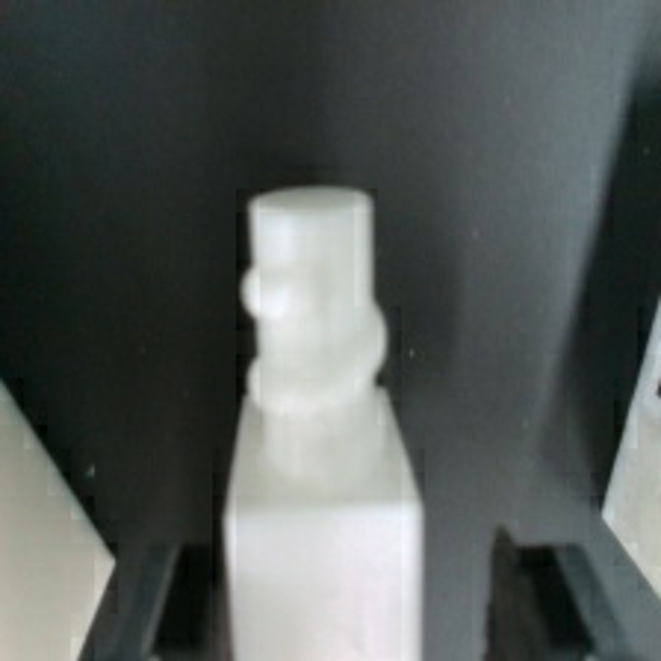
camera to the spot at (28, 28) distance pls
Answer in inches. approx. 3.4 inches
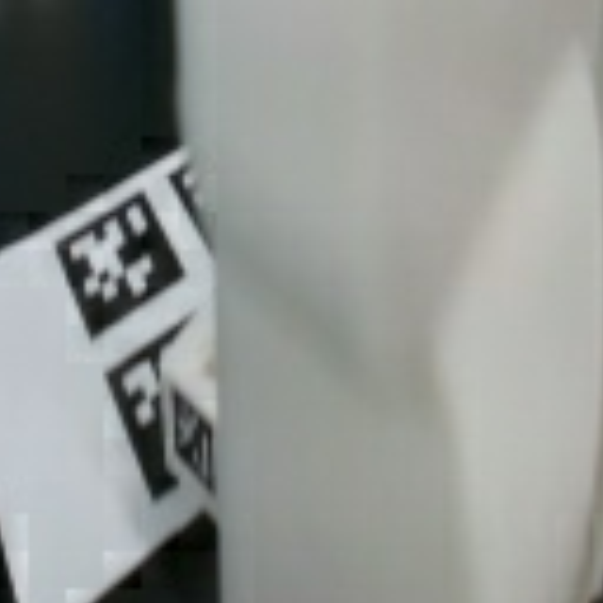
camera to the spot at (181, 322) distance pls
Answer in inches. approx. 12.7 inches
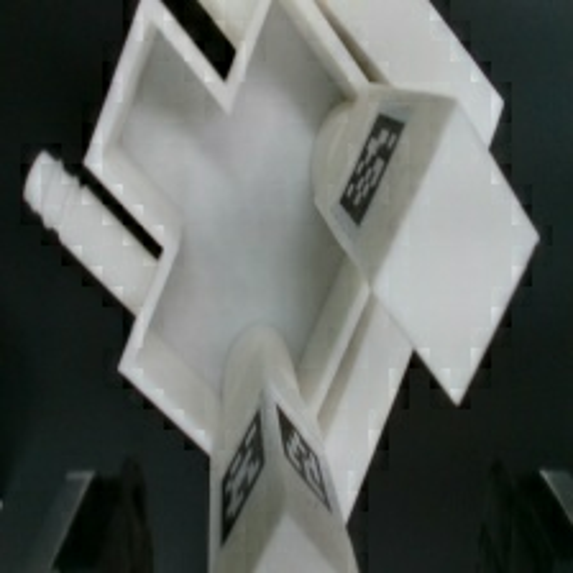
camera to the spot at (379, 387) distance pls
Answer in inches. approx. 6.6 inches
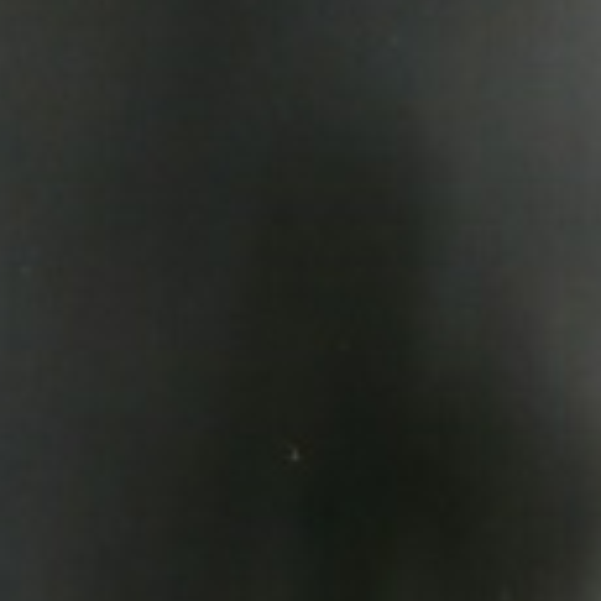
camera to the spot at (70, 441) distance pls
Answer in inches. approx. 7.5 inches
